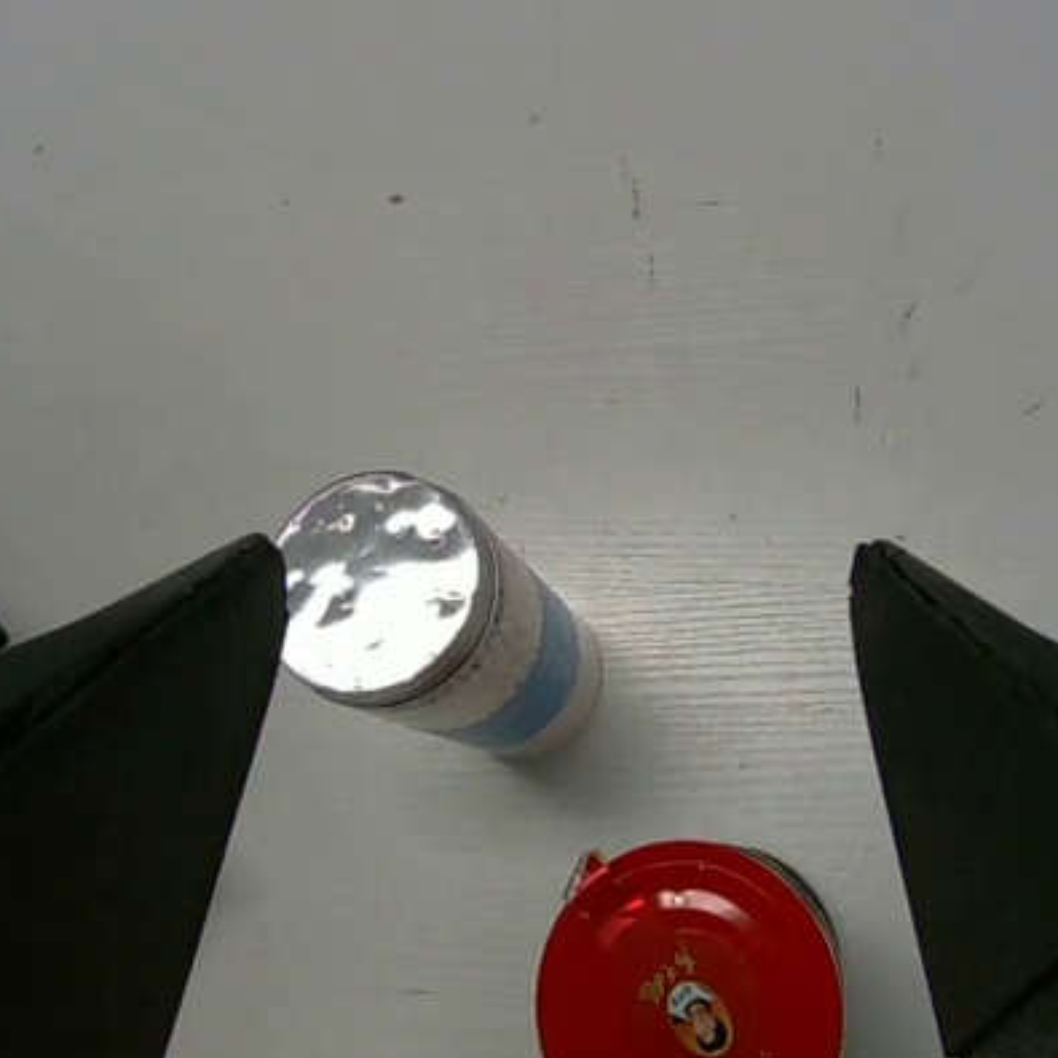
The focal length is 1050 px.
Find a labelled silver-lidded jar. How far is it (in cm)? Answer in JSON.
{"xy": [424, 628], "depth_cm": 24.7}
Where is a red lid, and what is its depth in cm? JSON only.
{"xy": [692, 962], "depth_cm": 21.9}
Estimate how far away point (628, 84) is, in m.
0.479
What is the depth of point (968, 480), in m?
0.384
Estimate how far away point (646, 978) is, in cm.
22.0
